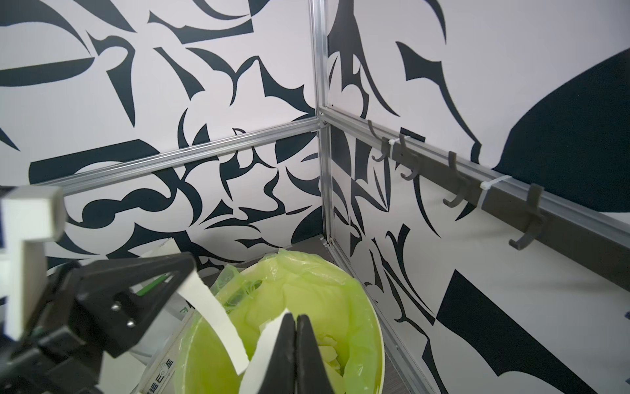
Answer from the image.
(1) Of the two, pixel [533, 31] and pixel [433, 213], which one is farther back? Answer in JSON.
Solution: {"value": "pixel [433, 213]"}
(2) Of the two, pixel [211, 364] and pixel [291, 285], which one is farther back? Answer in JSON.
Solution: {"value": "pixel [291, 285]"}
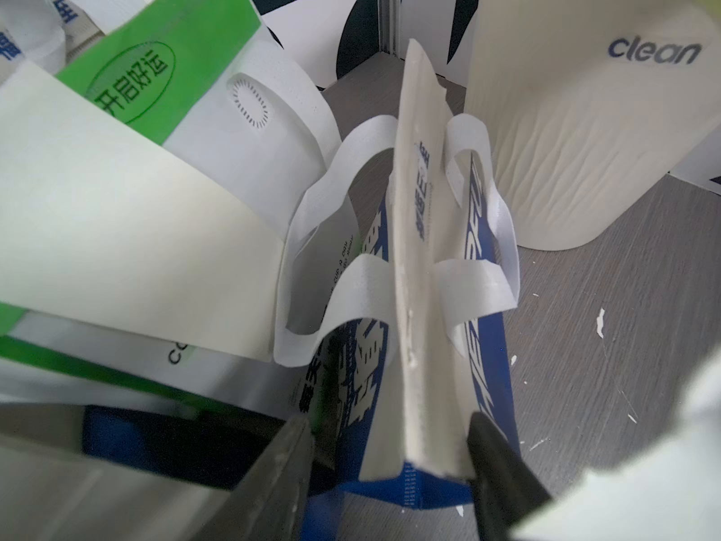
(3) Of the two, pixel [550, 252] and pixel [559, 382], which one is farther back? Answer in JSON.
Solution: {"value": "pixel [550, 252]"}
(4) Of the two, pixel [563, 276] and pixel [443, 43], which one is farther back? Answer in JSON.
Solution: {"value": "pixel [443, 43]"}
